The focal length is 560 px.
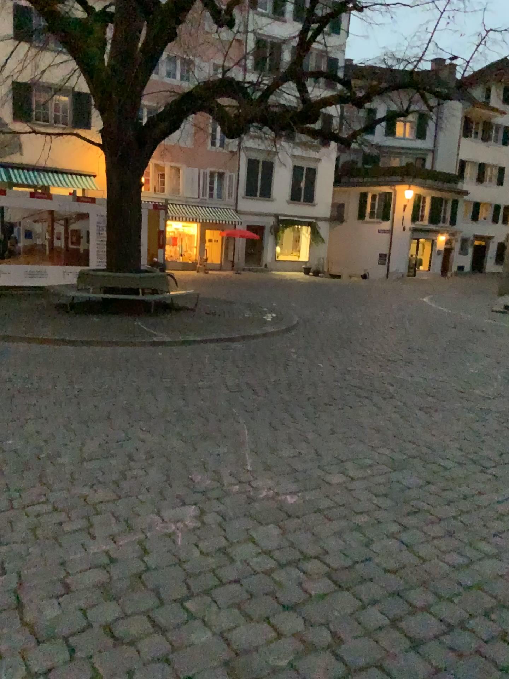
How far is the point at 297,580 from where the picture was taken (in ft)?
7.71

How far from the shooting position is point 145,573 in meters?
2.34

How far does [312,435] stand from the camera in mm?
4312

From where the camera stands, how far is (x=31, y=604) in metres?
2.08

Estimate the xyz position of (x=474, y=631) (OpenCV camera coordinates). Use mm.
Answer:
(825, 1116, 2092)

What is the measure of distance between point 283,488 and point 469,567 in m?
1.11

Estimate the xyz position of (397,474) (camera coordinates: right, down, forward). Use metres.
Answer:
(0.93, 0.92, 3.61)

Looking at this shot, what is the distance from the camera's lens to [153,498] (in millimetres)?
3080

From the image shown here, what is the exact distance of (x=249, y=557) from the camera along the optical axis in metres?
2.52

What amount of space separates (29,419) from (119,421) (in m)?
0.68

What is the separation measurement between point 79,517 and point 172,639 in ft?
3.47

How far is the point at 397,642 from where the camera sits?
2016 mm

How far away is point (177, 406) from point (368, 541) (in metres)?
2.49

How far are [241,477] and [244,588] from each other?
1.18 meters

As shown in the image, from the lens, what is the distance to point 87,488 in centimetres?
318

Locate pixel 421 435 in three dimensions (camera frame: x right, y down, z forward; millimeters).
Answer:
(1330, 814, 4438)

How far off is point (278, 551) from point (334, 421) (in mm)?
2171

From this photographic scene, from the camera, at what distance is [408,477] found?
3.58 metres
